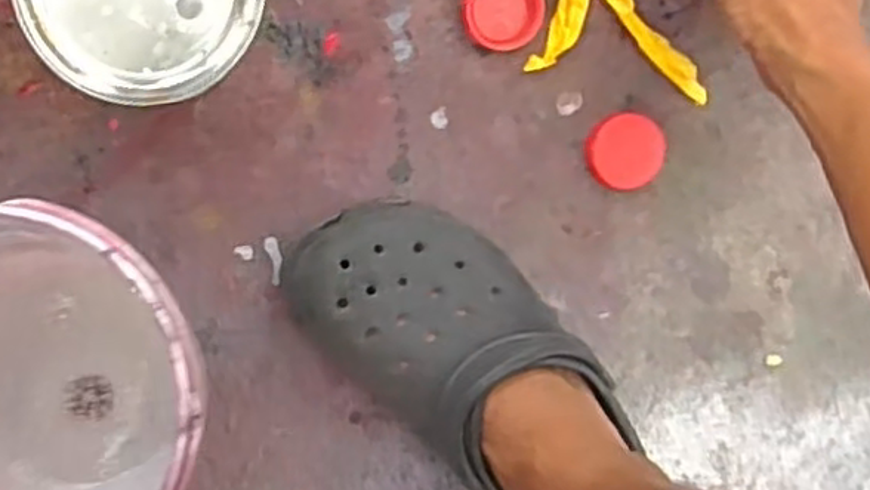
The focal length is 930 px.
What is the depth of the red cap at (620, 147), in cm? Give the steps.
Opposite edges: (584, 152), (667, 152)
Actual span ≈ 5.1 cm
Span in pixels = 667 − 584 = 83 px
Distance = focal length × actual span ÷ span in pixels = 930 × 5.1 ÷ 83 = 57.1 cm
